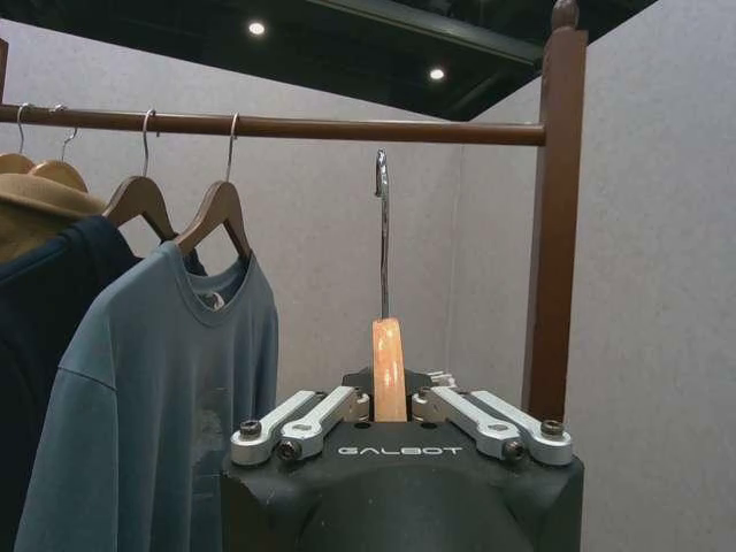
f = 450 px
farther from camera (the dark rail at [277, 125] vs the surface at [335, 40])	The surface at [335, 40]
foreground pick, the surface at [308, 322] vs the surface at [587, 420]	The surface at [587, 420]
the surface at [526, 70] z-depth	4.21 m
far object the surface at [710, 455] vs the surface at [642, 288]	The surface at [642, 288]
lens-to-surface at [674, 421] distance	1.22 m
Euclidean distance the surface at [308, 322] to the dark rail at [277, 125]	1.78 m
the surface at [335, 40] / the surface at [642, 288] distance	4.56 m
